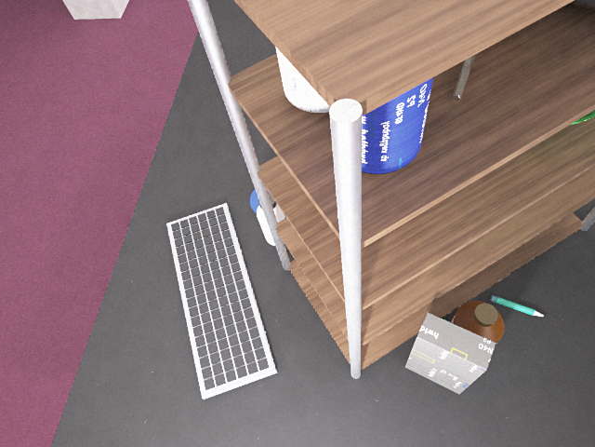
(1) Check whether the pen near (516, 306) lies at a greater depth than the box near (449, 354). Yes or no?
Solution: Yes.
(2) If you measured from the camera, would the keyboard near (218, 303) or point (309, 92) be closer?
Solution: Point (309, 92).
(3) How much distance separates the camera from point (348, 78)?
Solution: About 229 mm.
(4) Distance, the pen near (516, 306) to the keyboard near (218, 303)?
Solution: About 513 mm.
